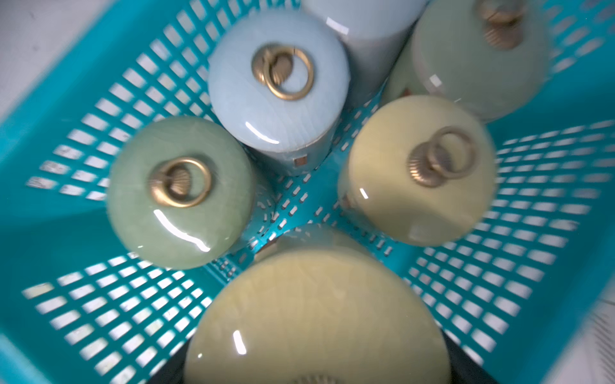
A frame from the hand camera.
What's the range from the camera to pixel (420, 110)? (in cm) 11.6 centimetres
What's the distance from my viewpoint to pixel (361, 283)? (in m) 0.062 metres
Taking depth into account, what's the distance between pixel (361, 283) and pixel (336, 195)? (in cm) 14.4 centimetres
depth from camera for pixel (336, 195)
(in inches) 8.0 inches
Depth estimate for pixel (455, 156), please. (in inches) 4.2 inches
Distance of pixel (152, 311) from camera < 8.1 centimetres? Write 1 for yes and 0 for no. 0
